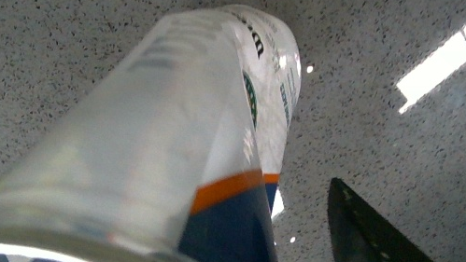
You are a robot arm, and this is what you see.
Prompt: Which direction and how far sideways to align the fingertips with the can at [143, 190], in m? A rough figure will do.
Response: 0.03 metres left.

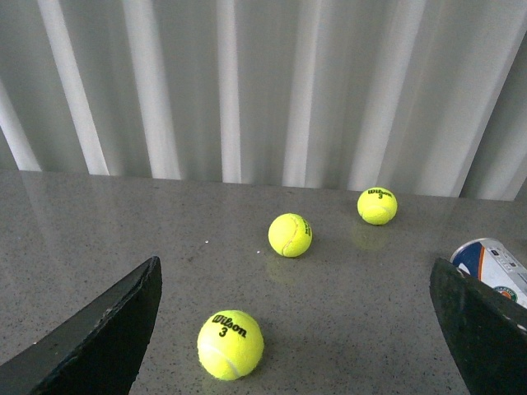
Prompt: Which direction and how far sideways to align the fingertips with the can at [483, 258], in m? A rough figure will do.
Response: 0.26 metres right.

